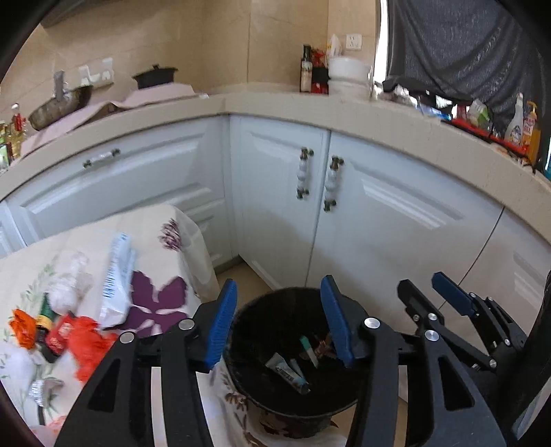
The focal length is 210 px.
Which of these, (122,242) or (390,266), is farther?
(390,266)

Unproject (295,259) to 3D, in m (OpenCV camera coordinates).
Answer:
(0.050, 0.083, 0.617)

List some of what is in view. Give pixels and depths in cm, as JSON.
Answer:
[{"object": "bin", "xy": [293, 371], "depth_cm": 36.4}, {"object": "table", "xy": [165, 241], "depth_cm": 25.5}]

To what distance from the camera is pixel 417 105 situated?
21.75 inches

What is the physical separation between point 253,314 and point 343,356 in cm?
34.9

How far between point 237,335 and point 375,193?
0.36 metres

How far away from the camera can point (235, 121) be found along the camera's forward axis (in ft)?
1.94

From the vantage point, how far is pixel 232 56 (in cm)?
61.7

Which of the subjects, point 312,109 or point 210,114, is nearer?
point 312,109

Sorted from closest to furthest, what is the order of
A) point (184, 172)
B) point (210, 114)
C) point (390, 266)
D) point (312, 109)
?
point (312, 109), point (390, 266), point (210, 114), point (184, 172)

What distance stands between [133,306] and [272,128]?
473mm

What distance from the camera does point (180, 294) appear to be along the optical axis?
191 mm

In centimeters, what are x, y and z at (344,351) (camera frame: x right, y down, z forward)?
(2.5, 4.5, 6.7)

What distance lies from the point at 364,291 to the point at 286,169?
345 mm

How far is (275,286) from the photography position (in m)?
0.80

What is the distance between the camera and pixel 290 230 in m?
0.59

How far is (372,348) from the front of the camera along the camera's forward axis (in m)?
0.06

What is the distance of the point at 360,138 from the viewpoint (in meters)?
0.32
